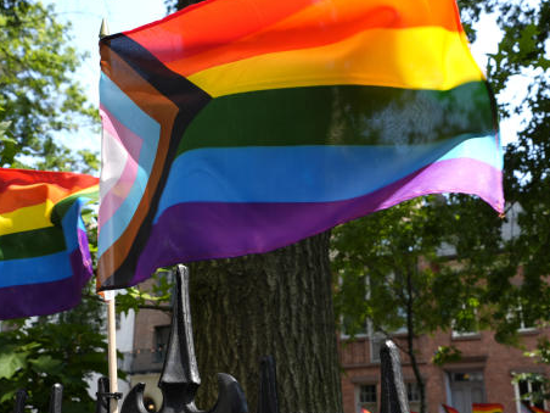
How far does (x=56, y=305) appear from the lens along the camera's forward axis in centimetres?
424

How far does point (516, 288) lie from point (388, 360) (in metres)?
11.0

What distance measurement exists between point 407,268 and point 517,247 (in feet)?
13.0

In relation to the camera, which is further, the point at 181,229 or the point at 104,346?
the point at 104,346

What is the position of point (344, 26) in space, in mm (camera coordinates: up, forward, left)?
(731, 2625, -283)

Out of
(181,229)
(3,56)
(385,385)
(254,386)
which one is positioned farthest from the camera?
(3,56)

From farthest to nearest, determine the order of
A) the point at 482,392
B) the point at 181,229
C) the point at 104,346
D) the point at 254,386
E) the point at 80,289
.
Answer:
the point at 482,392 > the point at 104,346 > the point at 80,289 > the point at 254,386 > the point at 181,229

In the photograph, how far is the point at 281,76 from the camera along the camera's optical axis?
8.61ft

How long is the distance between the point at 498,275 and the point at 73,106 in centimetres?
1342

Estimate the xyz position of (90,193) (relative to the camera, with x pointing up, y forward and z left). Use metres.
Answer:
(0.09, 4.62, 1.37)

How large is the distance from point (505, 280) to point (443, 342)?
19.0 metres

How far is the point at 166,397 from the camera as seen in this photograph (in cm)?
131

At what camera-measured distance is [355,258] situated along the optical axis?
13.1m

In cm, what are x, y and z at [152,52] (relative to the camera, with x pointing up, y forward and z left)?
(67, 278, 54)

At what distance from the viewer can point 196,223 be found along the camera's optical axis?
8.07 feet

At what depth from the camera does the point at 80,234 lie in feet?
14.5

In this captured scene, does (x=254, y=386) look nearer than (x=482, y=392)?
Yes

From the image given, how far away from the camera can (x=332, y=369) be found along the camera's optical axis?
338 centimetres

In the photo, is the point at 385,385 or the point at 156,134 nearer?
the point at 385,385

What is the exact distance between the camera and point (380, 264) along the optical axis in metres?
14.2

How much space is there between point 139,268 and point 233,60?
96 cm

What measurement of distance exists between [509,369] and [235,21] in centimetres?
2860

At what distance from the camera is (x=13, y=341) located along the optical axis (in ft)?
17.4
